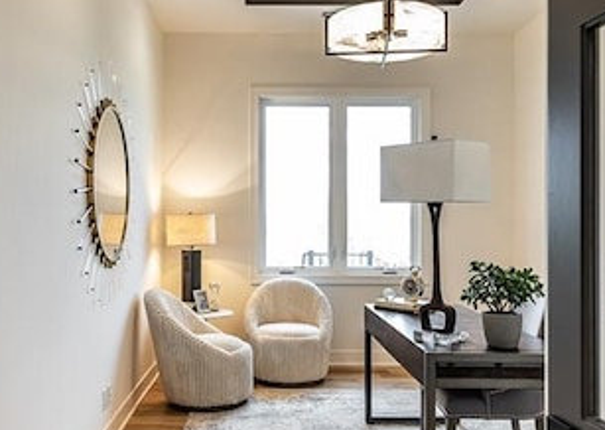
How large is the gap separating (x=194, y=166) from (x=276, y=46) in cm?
130

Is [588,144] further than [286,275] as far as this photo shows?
No

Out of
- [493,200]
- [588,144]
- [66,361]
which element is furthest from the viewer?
[493,200]

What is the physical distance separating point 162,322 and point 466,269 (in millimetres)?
3038

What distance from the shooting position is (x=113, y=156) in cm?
374

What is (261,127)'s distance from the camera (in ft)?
19.8

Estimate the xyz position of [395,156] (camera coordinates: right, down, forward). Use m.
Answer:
(0.43, -0.27, 3.18)

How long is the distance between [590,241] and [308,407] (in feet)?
11.7

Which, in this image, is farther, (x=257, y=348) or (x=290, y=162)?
(x=290, y=162)

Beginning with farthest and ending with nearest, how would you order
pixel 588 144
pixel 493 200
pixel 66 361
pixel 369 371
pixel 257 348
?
pixel 493 200, pixel 257 348, pixel 369 371, pixel 66 361, pixel 588 144

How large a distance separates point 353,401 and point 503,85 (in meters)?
3.17

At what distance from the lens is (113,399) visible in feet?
12.2

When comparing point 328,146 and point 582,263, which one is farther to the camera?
point 328,146

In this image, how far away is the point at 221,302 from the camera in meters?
5.91

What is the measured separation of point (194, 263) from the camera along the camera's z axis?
217 inches

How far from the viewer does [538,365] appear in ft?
8.77

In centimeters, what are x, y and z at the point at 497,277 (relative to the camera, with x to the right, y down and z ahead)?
(78, 25, 274)

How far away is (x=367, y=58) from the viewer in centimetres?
414

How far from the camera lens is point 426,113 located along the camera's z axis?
6.05m

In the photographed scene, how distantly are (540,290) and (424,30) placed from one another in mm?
1789

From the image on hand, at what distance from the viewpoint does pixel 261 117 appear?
603cm

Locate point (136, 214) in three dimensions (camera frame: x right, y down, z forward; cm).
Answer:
(-116, 0, 454)

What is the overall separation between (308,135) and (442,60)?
4.43 ft
